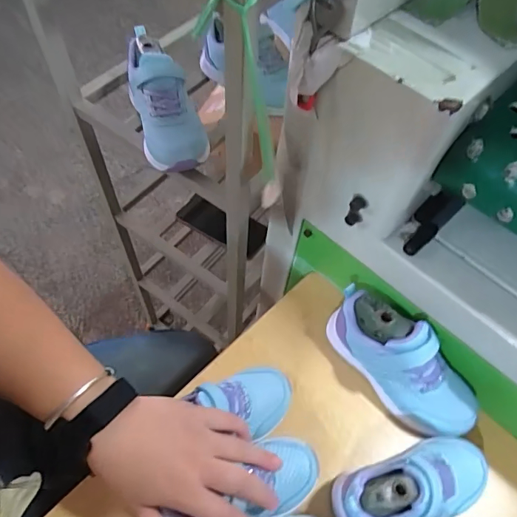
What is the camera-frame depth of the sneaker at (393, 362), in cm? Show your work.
Edge pixels: (344, 291), (468, 433)
Physical size across the line of sight ≈ 20.1 cm
Size in pixels = √((468 − 344)² + (433 − 291)²) = 189 px
Focal length ≈ 440 px
Distance from the camera = focal length × physical size ÷ size in pixels = 440 × 20.1 ÷ 189 = 46.8 cm
